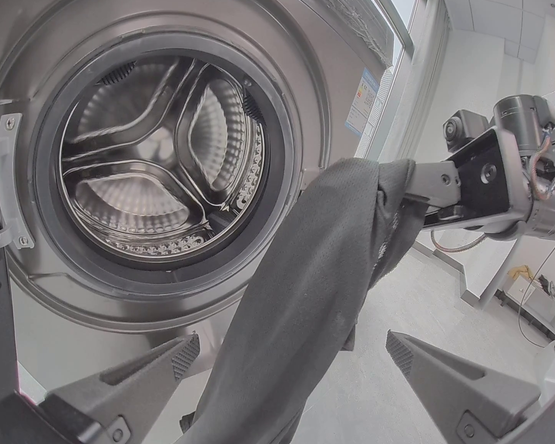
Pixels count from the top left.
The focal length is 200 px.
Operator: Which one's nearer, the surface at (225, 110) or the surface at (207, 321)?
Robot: surface at (207, 321)
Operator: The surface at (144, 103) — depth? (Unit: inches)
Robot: 13.6
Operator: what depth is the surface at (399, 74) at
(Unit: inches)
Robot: 57.3
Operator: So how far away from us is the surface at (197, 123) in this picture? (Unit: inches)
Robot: 17.3
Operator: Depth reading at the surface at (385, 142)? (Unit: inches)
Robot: 65.4
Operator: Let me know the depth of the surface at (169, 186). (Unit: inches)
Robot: 18.2
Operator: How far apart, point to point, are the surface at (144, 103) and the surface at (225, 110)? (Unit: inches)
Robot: 8.1
